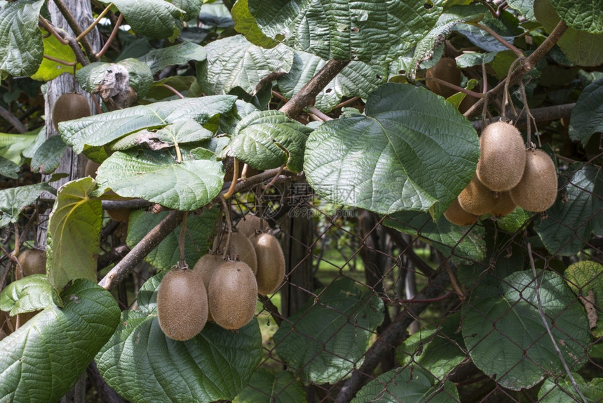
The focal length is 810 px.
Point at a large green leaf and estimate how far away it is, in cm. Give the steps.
Position in the image: (140, 119)
Opposite edges: (62, 136), (235, 100)
Apparent span = sqrt((235 - 62)^2 + (136 - 100)^2) = 177 px
True span: about 16.5 cm
Distance = focal length * true span / apparent span = 810 * 16.5 / 177 = 75.5 cm
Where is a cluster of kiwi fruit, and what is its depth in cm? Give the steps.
Position in the image: (221, 283)
Opposite edges: (161, 328), (278, 241)
Apparent span = sqrt((278 - 161)^2 + (328 - 241)^2) = 146 px
True span: about 12.7 cm
Distance = focal length * true span / apparent span = 810 * 12.7 / 146 = 70.5 cm
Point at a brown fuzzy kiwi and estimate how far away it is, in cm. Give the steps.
Position in the image: (181, 305)
Opposite edges: (180, 269), (182, 340)
Apparent span = sqrt((182 - 180)^2 + (340 - 269)^2) = 71 px
True span: about 6.2 cm
Distance = focal length * true span / apparent span = 810 * 6.2 / 71 = 70.7 cm
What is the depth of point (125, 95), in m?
0.846
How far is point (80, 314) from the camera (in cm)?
69.9
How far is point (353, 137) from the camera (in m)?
0.674
